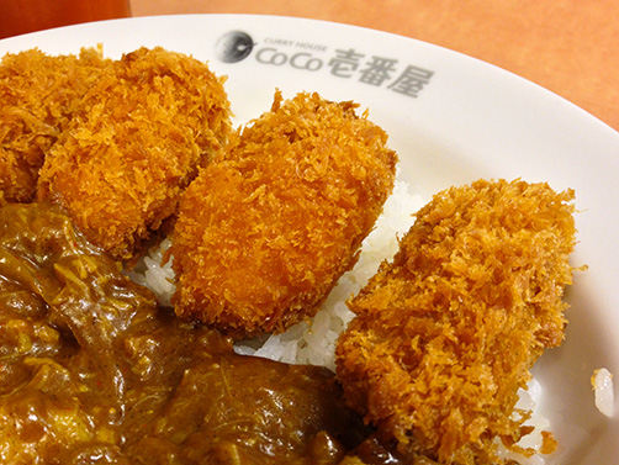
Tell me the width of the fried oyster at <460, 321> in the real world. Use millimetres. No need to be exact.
39
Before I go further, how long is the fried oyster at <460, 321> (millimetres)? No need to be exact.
63
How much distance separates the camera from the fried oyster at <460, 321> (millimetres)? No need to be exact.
172
